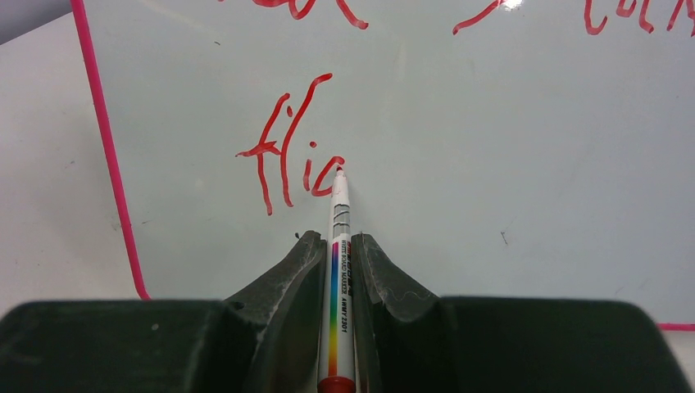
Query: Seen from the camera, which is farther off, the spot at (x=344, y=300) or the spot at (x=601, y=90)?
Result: spot at (x=601, y=90)
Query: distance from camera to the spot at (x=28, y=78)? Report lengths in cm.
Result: 36.4
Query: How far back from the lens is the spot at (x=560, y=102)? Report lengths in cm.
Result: 18.9
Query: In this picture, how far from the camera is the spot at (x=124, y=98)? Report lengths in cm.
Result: 18.8
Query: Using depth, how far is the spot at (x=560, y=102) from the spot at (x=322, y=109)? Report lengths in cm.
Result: 12.8
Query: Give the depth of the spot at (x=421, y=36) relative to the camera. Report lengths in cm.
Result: 17.7
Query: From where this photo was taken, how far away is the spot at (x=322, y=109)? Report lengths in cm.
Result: 19.0
